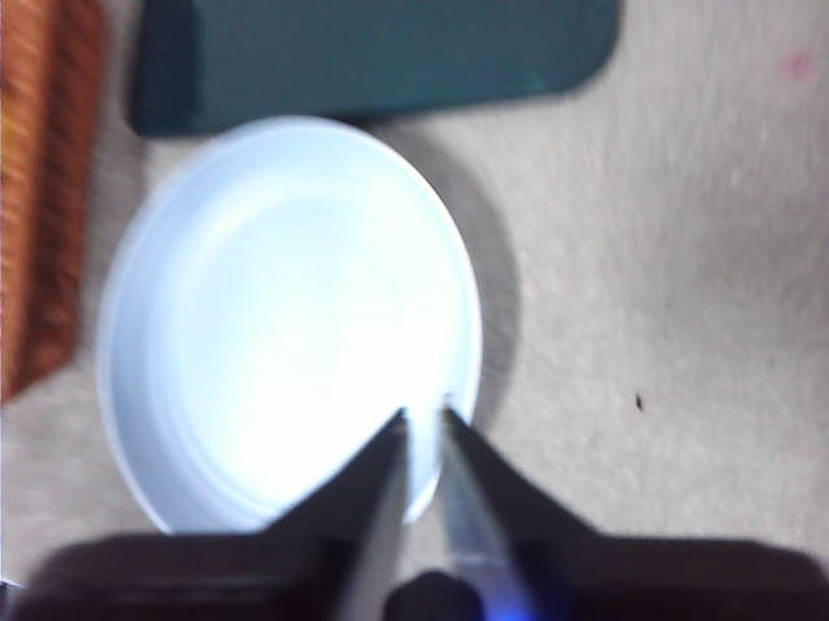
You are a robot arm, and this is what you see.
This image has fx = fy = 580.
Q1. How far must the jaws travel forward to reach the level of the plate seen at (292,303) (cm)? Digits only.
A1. 15.3

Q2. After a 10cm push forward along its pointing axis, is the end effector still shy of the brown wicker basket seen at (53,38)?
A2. Yes.

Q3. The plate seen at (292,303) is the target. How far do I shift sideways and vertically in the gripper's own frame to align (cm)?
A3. 6.3 left, then 2.5 down

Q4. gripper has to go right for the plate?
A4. No.

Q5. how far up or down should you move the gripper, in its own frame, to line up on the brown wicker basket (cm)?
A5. 9.3 up

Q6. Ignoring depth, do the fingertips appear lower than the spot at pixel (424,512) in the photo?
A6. No.

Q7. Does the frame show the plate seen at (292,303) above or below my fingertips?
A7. Above.

